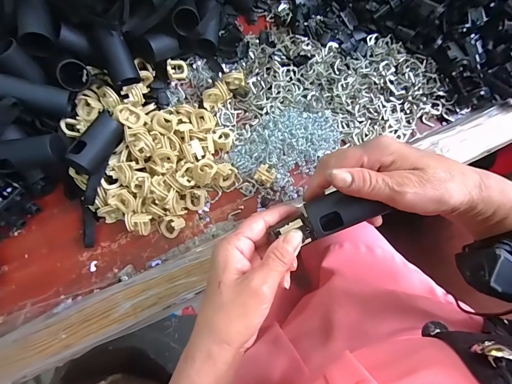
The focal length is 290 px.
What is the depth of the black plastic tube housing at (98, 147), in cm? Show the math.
Edge pixels: (117, 120), (74, 169)
Real size ≈ 6.7 cm
Apparent size = sqrt((117 - 74)^2 + (169 - 120)^2) = 65 px
Depth = focal length * real size / apparent size = 290 * 6.7 / 65 = 29.9 cm
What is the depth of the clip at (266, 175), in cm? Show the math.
Edge pixels: (270, 166), (258, 183)
Real size ≈ 2.4 cm
Apparent size = sqrt((270 - 258)^2 + (183 - 166)^2) = 21 px
Depth = focal length * real size / apparent size = 290 * 2.4 / 21 = 33.1 cm
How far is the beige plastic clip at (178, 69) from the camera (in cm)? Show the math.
Edge pixels: (177, 59), (177, 80)
Real size ≈ 2.7 cm
Apparent size = 80 - 59 = 21 px
Depth = focal length * real size / apparent size = 290 * 2.7 / 21 = 37.3 cm
